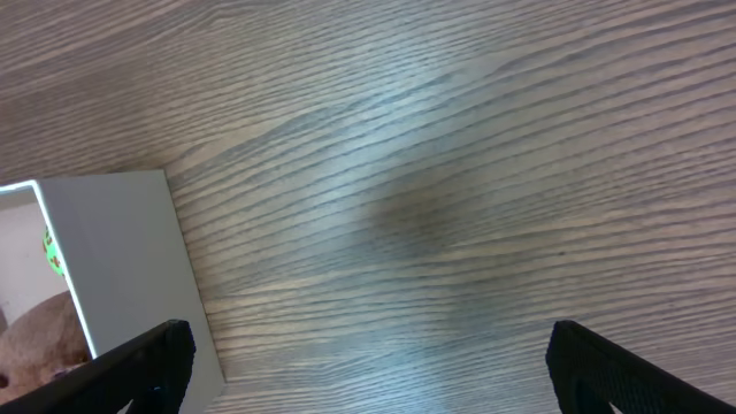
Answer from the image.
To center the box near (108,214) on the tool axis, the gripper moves 15.7cm to the left and 2.8cm down.
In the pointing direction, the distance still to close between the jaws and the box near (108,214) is 13.1cm.
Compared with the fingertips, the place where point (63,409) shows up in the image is lower.
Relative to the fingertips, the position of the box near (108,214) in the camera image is higher.
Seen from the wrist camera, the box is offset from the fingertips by 15.7cm to the left.
